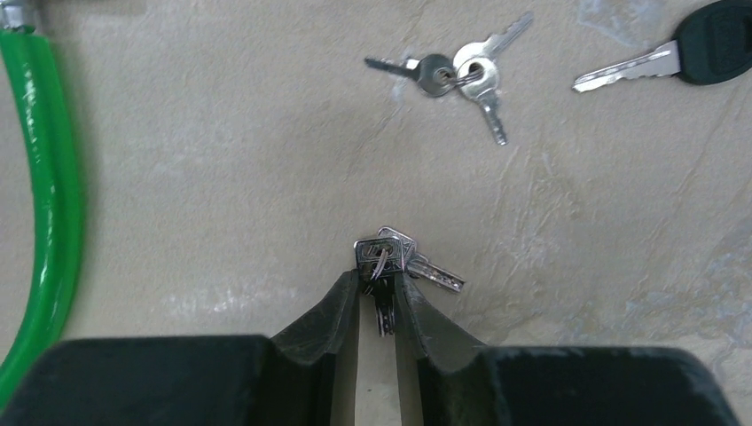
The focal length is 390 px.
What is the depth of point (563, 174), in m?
0.145
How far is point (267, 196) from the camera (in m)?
0.145
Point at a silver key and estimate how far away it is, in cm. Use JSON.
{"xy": [656, 64], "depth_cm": 13.6}
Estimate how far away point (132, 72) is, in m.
0.136
